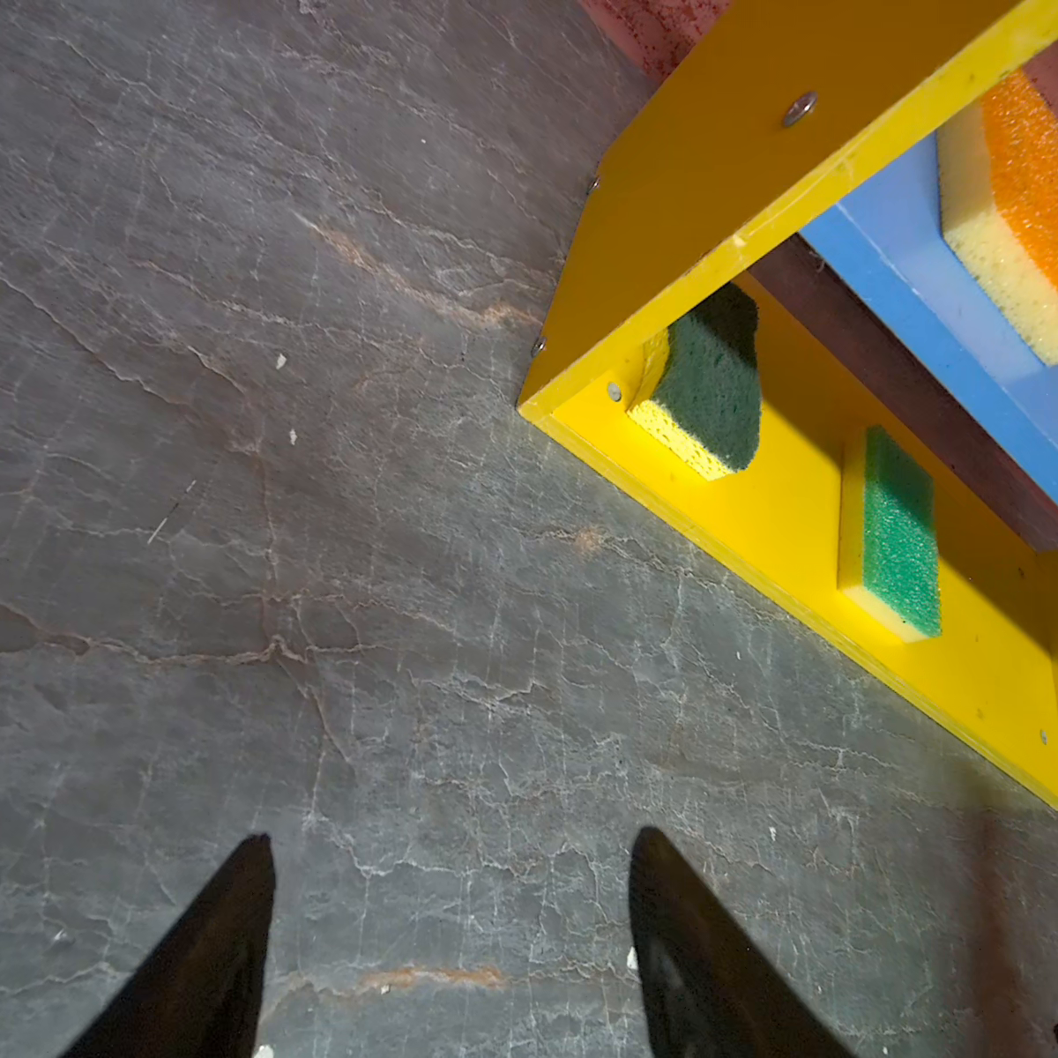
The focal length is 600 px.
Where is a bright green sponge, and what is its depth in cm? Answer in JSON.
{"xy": [890, 553], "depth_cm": 35.6}
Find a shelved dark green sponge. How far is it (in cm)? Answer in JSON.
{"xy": [696, 409], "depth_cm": 29.7}
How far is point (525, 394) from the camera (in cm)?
28.2
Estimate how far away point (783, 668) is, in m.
0.331
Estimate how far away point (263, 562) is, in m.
0.208
